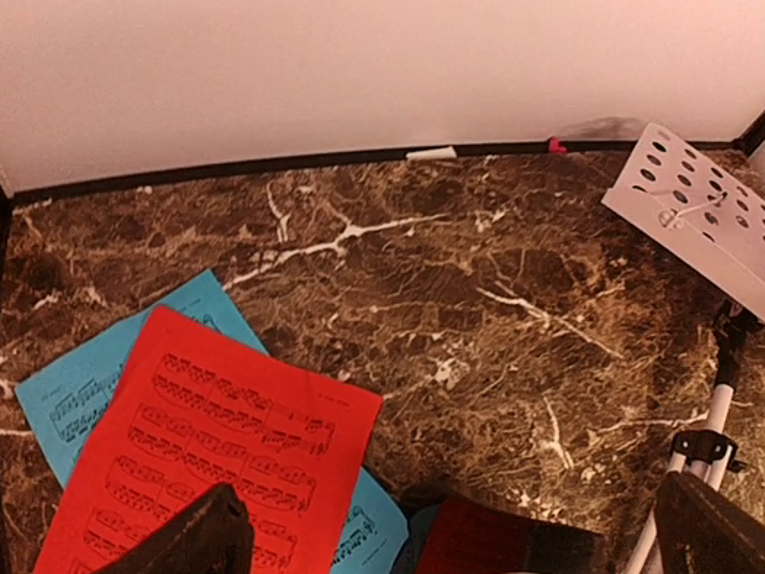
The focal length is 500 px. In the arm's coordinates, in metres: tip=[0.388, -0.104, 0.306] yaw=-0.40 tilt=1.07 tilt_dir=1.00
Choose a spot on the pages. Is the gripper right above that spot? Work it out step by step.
Pages: pixel (209, 450)
Where the gripper would land: (338, 546)
Offset right in the picture ≈ -0.104 m
Offset up in the picture ≈ 0.061 m
Picture right, in the arm's axes = (cos(yaw), sin(yaw)) = (cos(-0.40), sin(-0.40)) = (0.921, -0.389)
Picture up, in the arm's axes = (-sin(yaw), cos(yaw)) = (0.389, 0.921)
Move = offset right × picture right + offset up × picture up = -0.104 × (0.921, -0.389) + 0.061 × (0.389, 0.921) = (-0.072, 0.097) m
Goal = tip + move = (0.388, -0.104) + (-0.072, 0.097) = (0.316, -0.007) m
Distance to move = √((-0.072)² + 0.097²) = 0.121 m
Lined up (within 0.02 m)? 0.121 ≥ 0.02, so no
